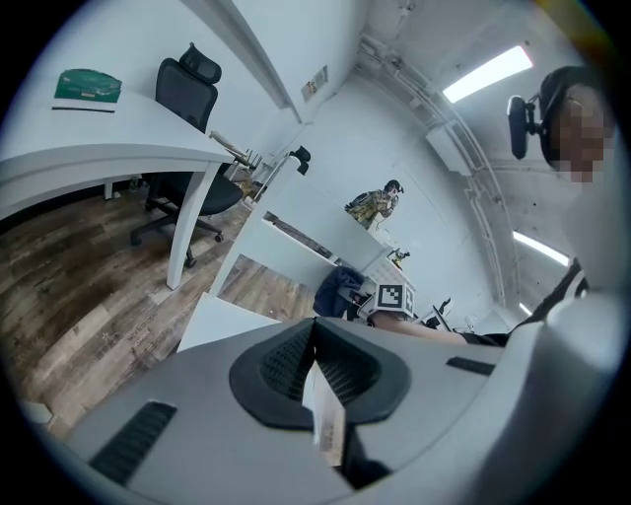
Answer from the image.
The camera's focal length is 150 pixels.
**Question:** quick check: the chair seat @ (x=219, y=196) or the spot at pixel (x=393, y=226) closer to cam?
**Answer:** chair seat @ (x=219, y=196)

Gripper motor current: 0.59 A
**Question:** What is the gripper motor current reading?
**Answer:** The gripper motor current is 0.59 A.

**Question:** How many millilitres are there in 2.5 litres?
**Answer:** There are 2500 millilitres in 2.5 litres.

**Question:** The spot at pixel (x=235, y=196) vs the spot at pixel (x=424, y=240): is the first one farther from the camera? Yes or no?
**Answer:** no

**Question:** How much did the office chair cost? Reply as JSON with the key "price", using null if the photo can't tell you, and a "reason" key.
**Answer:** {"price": null, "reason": "The price of the chair can't be told from the photo."}

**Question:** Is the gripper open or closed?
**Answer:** It looks closed, with the tips together.

**Question:** How do the point @ (x=339, y=289) and the spot at pixel (x=269, y=248) compare, which is closer to the camera?
**Answer:** spot at pixel (x=269, y=248)

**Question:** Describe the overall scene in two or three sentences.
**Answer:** This is a wide-angle view of a white-walled room with a wood-look floor, white desks and a black office chair. One person is close to the camera on the right, and another in a patterned top is further back. Bright lights and pipes run along the ceiling.

